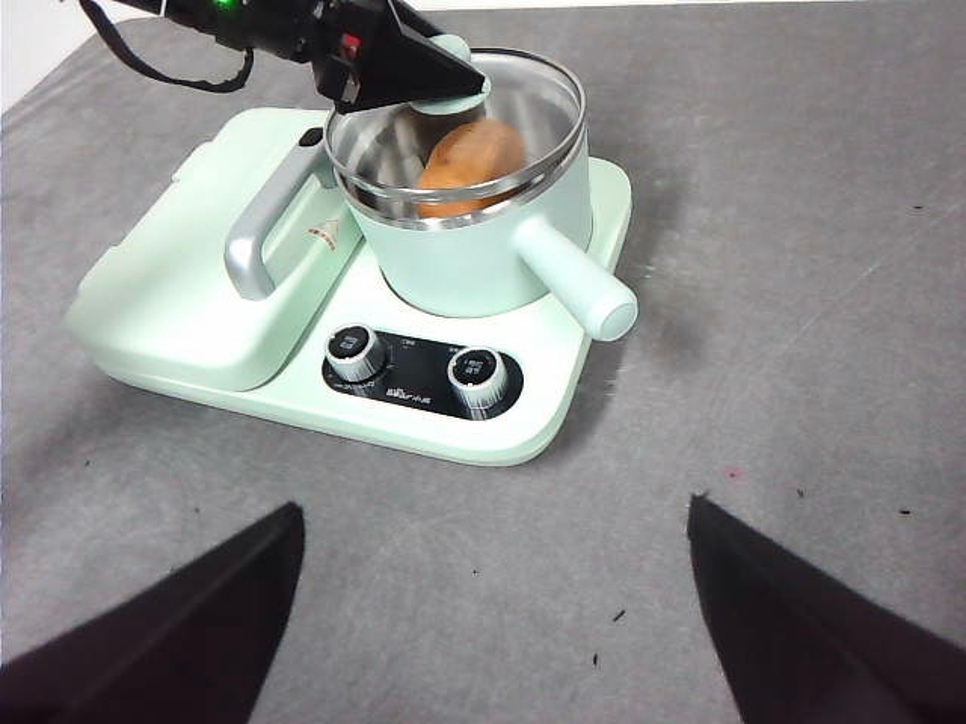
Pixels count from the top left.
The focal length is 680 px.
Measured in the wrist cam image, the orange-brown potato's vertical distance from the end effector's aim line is 1.5 inches up.
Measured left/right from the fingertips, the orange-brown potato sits 0.6 inches left.
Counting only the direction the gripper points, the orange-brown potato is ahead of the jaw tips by 12.5 inches.
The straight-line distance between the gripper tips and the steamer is 11.0 inches.
